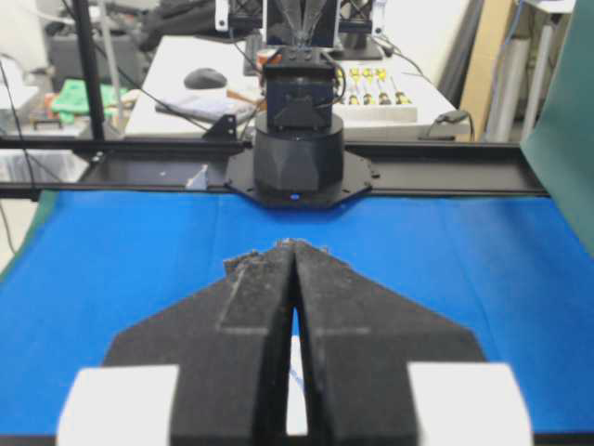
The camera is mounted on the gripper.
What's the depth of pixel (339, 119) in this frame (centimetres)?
82.9 cm

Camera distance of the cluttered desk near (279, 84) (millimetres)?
755 mm

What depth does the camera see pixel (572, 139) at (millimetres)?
797 mm

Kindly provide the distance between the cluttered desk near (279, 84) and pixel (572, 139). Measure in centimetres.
39.3 cm

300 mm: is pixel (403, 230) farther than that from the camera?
yes

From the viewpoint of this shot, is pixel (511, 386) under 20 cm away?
yes

